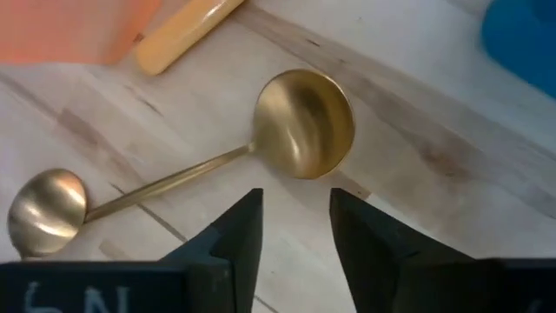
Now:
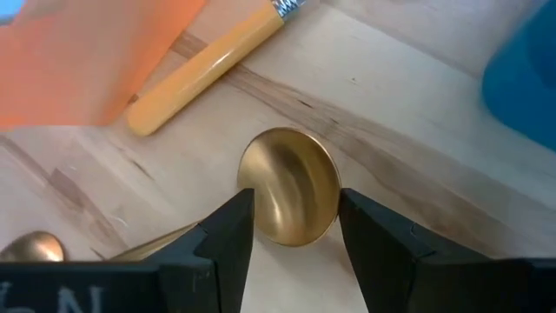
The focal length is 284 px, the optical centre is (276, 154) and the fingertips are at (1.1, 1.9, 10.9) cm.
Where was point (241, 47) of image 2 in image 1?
out of view
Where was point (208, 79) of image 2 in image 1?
[216, 17]
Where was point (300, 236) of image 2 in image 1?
[314, 170]
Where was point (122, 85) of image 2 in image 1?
[126, 23]
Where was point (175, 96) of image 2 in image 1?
[182, 35]
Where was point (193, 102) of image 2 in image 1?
[201, 40]
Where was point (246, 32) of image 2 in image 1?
out of view
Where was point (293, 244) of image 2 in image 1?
[307, 177]
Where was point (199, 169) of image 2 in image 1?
[211, 108]
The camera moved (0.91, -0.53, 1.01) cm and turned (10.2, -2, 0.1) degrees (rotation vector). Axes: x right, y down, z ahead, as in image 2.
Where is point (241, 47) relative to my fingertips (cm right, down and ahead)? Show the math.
In image 1: out of view, so can't triangulate
Estimated depth: about 13.3 cm
Right of the camera = (x - centre x) * depth / focal length = (241 - 276) * 13.3 / 284 = -1.6 cm
Down from the camera = (y - centre y) * depth / focal length = (47 - 154) * 13.3 / 284 = -5.0 cm
From the fingertips = (right, down, depth) - fingertips = (-1.6, -5.0, 13.3) - (1.1, 1.9, 10.9) = (-2.7, -6.9, 2.4) cm
Is that point where the fingertips would close? no
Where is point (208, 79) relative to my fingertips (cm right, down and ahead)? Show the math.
In image 1: (216, 17)
Lens distortion: small
Corrected for the turn = (216, 17) rotated by (-10.2, 2, -0.1) degrees = (230, 76)
Parallax in x = 230 - 208 = 22 px
Pixels from centre = 230 - 276 = -46 px
Depth = (focal length * move right - pixels from centre * move ahead) / parallax = (284 * 0.91 - (-46) * 1.01) / 22 = (258.44 - (-46.46)) / 22 = 304.9 / 22 = 13.9 cm
Right of the camera = (x - centre x) * depth / focal length = (208 - 276) * 13.9 / 284 = -3.3 cm
Down from the camera = (y - centre y) * depth / focal length = (79 - 154) * 13.9 / 284 = -3.7 cm
From the fingertips = (right, down, depth) - fingertips = (-3.3, -3.7, 13.9) - (1.1, 1.9, 10.9) = (-4.4, -5.6, 3.0) cm
Is that point where the fingertips would close? no
